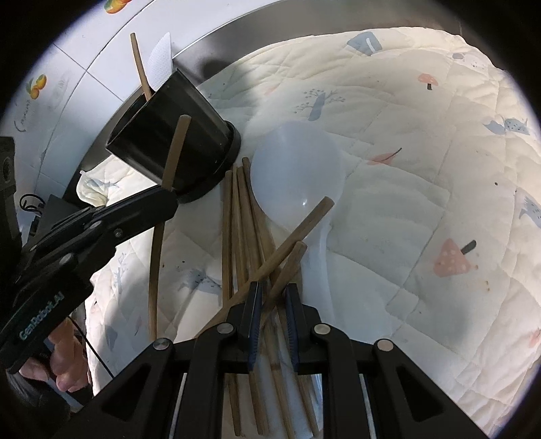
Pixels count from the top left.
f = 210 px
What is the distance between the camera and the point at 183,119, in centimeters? It's about 9.7 centimeters away.
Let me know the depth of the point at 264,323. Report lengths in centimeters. It's about 12.5 centimeters away.
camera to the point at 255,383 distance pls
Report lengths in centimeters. About 11.4 centimeters from the camera.
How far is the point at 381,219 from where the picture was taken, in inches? Roughly 4.8 inches.
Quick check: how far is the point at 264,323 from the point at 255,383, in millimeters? Somewhere around 47 millimeters.
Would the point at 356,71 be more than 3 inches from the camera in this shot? yes
